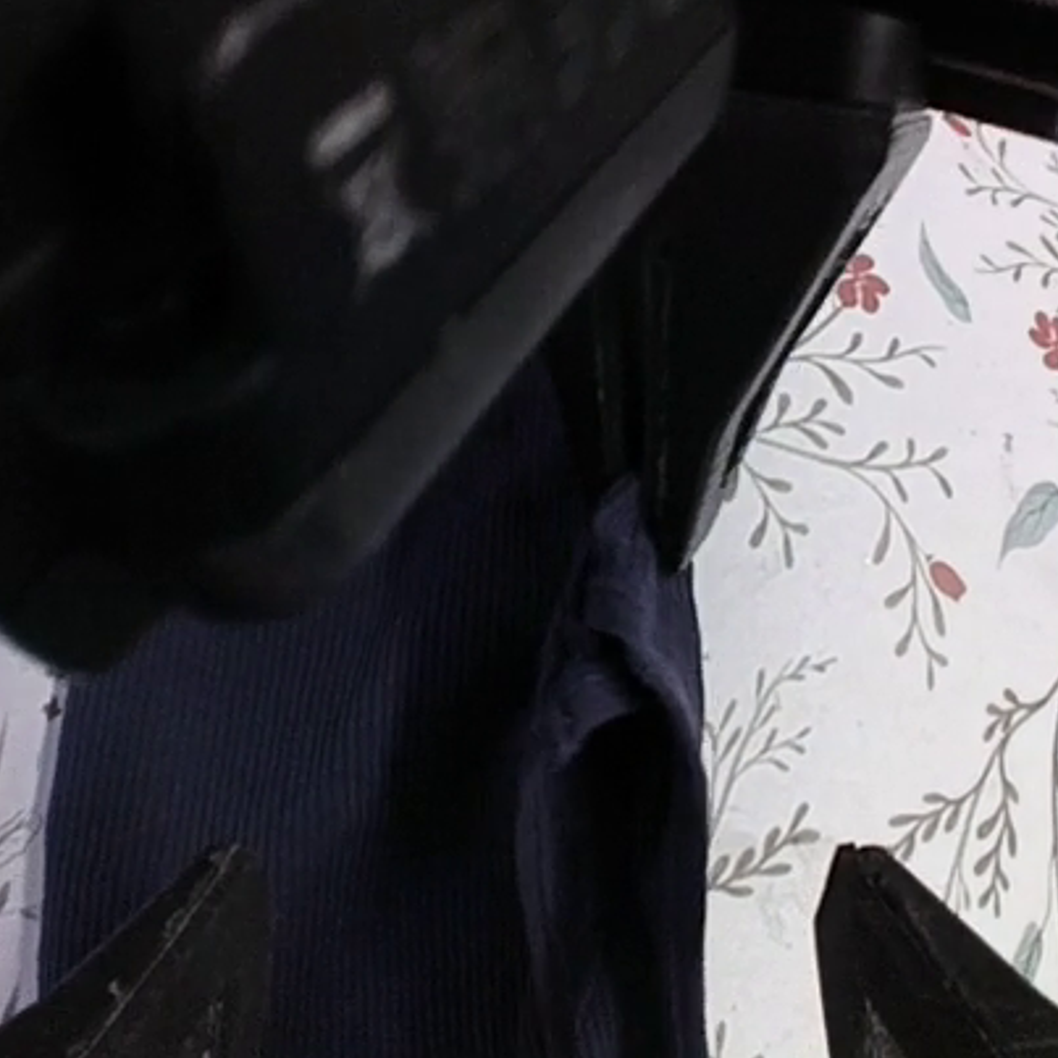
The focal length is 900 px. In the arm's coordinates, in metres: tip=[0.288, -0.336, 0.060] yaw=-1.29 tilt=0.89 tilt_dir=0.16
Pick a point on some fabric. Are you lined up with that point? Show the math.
Fabric: at (455, 765)
Going straight down, the gripper lands at: (499, 878)
Gap right in the picture ≈ -0.008 m
Gap up in the picture ≈ 0.020 m
Picture right, in the arm's axes = (cos(yaw), sin(yaw)) = (cos(-1.29), sin(-1.29)) = (0.277, -0.961)
Picture up, in the arm's axes = (-sin(yaw), cos(yaw)) = (0.961, 0.277)
Move = gap right × picture right + gap up × picture up = -0.008 × (0.277, -0.961) + 0.020 × (0.961, 0.277) = (0.017, 0.013) m
Goal = tip + move = (0.288, -0.336) + (0.017, 0.013) = (0.305, -0.323) m
Length of the move = √(0.017² + 0.013²) = 0.021 m
Lined up (within 0.02 m)? 0.021 ≥ 0.02, so no
